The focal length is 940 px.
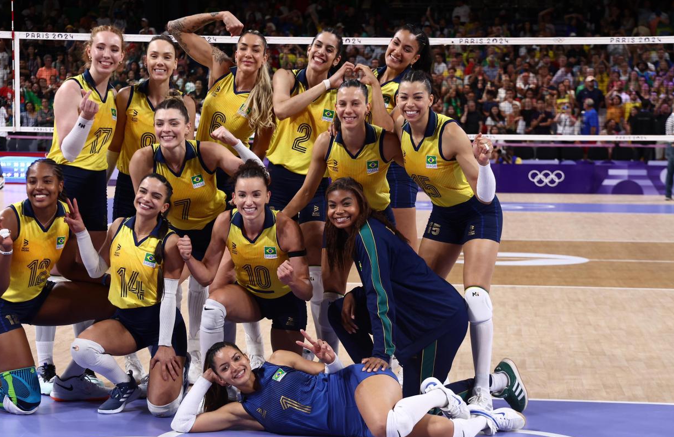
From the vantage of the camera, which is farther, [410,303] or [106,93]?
[106,93]

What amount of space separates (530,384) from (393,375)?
1.48m

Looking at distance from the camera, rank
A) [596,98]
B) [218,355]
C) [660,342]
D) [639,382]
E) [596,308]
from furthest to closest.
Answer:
[596,98], [596,308], [660,342], [639,382], [218,355]

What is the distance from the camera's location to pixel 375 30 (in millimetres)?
22827

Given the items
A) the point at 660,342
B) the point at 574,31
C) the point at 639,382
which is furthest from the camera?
the point at 574,31

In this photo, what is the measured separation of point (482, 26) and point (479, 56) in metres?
3.45

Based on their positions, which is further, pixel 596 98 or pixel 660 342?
pixel 596 98

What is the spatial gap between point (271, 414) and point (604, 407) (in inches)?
73.8

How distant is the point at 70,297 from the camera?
5448 millimetres

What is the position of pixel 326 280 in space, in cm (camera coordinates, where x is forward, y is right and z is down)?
(526, -6, 35)

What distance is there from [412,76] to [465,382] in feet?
5.66

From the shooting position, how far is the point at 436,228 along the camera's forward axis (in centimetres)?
562

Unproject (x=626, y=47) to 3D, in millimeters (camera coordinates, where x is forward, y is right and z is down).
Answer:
(19351, 5920, -3489)

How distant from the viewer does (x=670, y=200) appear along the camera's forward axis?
17.4m

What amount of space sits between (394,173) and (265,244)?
1249mm

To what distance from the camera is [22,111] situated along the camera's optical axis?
15.1m

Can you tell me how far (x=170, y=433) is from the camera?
184 inches

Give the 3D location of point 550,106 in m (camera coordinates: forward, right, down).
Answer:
(18.19, 4.11, -2.16)

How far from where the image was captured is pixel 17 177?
64.9 ft

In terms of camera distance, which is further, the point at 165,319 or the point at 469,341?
the point at 469,341

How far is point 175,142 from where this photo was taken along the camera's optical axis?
5.53 m

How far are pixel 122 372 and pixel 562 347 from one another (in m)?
3.10

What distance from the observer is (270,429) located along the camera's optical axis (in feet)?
15.3
